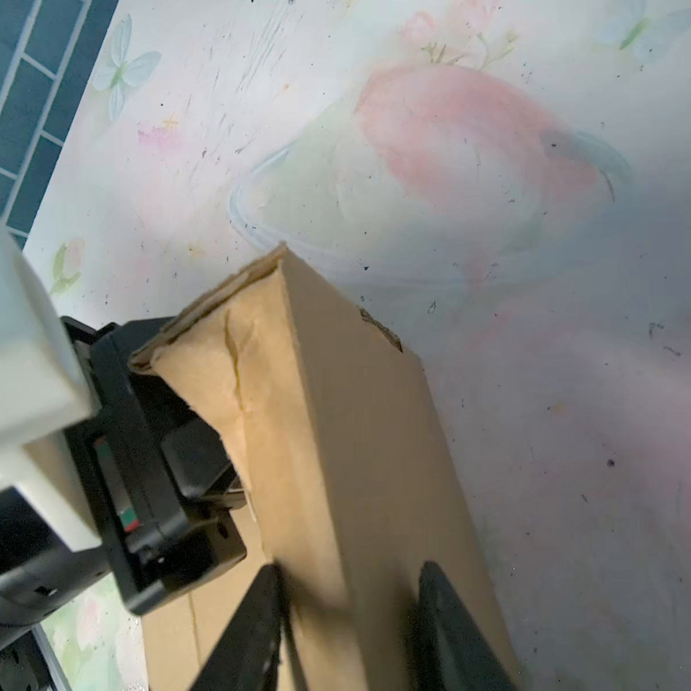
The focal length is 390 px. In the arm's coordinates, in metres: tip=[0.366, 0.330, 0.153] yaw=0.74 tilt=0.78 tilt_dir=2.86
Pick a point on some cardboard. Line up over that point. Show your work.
Cardboard: at (360, 528)
Spot straight below the gripper: (341, 584)
Offset right in the picture ≈ 0.009 m
Offset up in the picture ≈ 0.014 m
Picture right, in the arm's axes = (cos(yaw), sin(yaw)) = (cos(0.74), sin(0.74)) = (0.738, 0.674)
Picture up, in the arm's axes = (-sin(yaw), cos(yaw)) = (-0.674, 0.738)
Move = offset right * picture right + offset up * picture up = 0.009 * (0.738, 0.674) + 0.014 * (-0.674, 0.738) = (-0.003, 0.016) m
New position = tip + move = (0.366, 0.330) + (-0.003, 0.016) = (0.363, 0.346) m
Length of the move = sqrt((-0.003)^2 + 0.016^2) = 0.016 m
Lined up before moving (within 0.02 m)? 0.016 < 0.02, so yes
